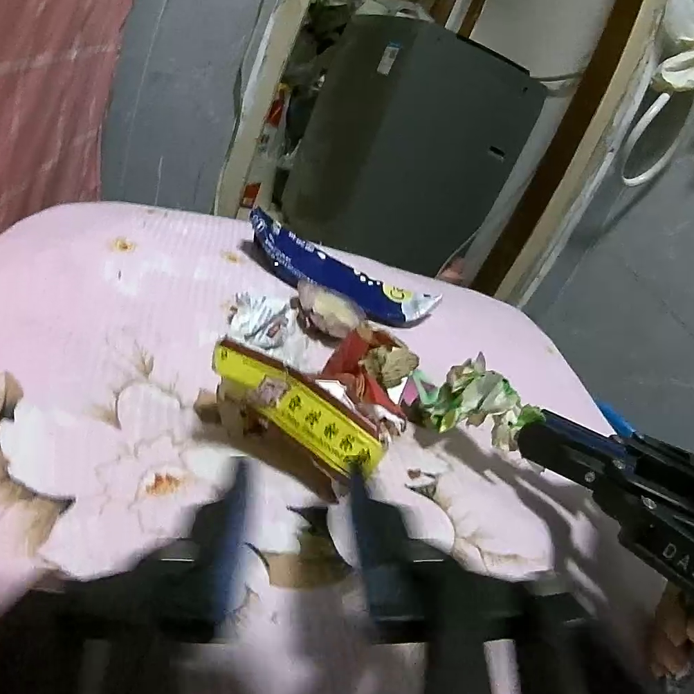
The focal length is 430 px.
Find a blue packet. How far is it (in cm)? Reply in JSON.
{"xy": [297, 258], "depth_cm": 27.0}
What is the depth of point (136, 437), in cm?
13.8
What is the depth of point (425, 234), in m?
1.214
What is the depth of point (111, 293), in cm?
19.2
